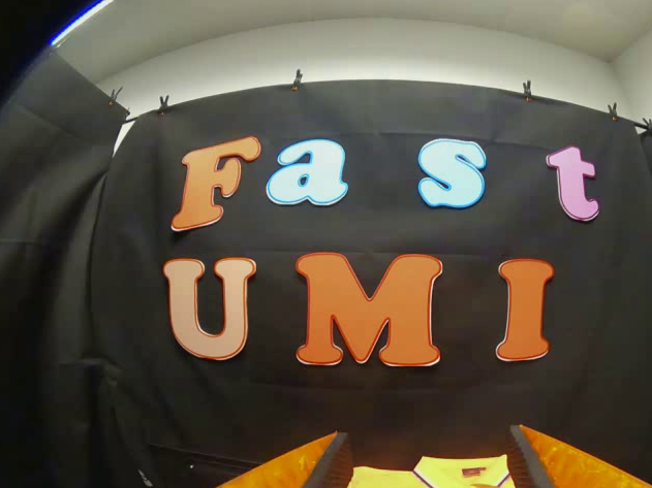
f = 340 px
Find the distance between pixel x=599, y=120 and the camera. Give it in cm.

95.2 centimeters

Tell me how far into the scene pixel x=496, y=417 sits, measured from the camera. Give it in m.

0.728 meters

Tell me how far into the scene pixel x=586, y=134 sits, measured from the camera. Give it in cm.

93.9 centimeters

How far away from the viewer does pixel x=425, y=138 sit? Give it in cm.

100.9 centimeters

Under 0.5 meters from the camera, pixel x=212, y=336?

No

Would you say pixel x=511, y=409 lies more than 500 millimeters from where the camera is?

Yes

